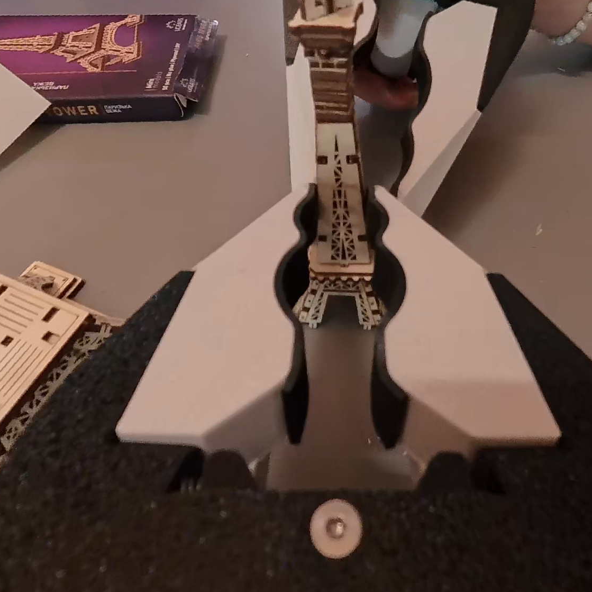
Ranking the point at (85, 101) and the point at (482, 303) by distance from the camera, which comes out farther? point at (85, 101)
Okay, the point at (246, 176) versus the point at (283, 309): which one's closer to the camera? point at (283, 309)
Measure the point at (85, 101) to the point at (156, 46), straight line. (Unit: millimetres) 59
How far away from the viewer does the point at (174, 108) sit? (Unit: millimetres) 244
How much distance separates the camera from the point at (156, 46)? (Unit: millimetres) 260
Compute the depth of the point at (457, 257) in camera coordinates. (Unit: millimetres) 97
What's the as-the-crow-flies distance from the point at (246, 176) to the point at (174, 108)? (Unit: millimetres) 65
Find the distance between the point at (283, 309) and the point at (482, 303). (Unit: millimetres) 41
